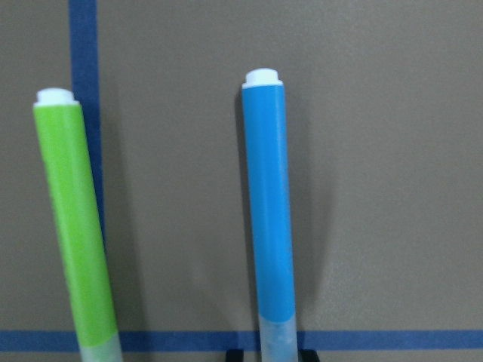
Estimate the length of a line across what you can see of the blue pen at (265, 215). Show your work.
True size ≈ 1.5 cm
Edge pixels: (251, 216), (290, 214)
Size in the image = √((290 - 251)² + (216 - 214)²) = 39 px
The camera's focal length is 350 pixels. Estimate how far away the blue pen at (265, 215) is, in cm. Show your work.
Distance = focal length × true size / size in the image = 350 × 1.5 / 39 = 13.5 cm
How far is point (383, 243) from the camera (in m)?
0.152
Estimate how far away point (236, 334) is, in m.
0.155
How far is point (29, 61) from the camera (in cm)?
13.1
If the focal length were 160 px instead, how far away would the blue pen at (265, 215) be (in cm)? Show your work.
Distance = focal length × true size / size in the image = 160 × 1.5 / 39 = 6.2 cm
